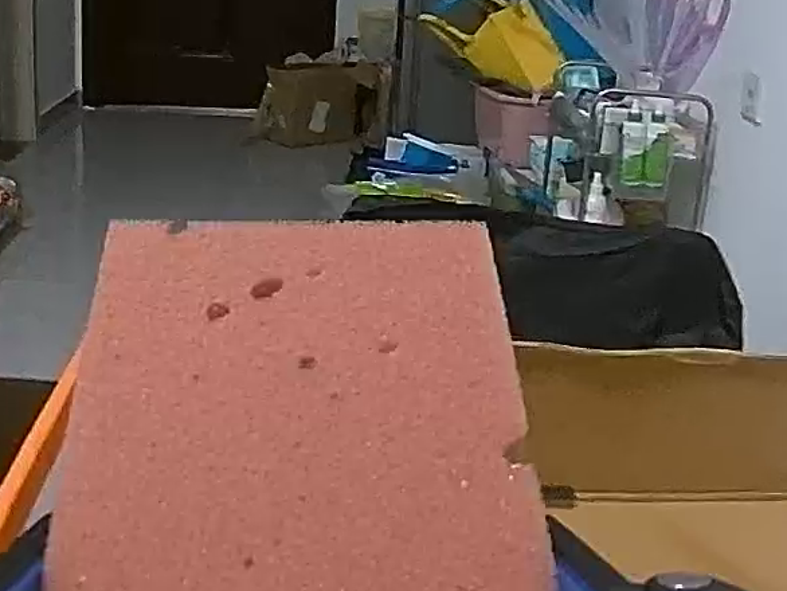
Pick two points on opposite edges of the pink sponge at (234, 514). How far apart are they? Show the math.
Actual size ≈ 6.8 cm
Edge pixels: (52, 513), (545, 516)
Size in the image = √((545 - 52)² + (516 - 513)²) = 493 px
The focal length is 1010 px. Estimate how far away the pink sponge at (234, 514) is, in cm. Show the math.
Depth = focal length × actual size / size in the image = 1010 × 6.8 / 493 = 13.9 cm
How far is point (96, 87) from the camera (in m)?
4.68
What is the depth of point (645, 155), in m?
1.75
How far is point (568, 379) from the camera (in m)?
0.38
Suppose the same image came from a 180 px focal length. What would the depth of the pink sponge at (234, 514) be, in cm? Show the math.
Depth = focal length × actual size / size in the image = 180 × 6.8 / 493 = 2.5 cm
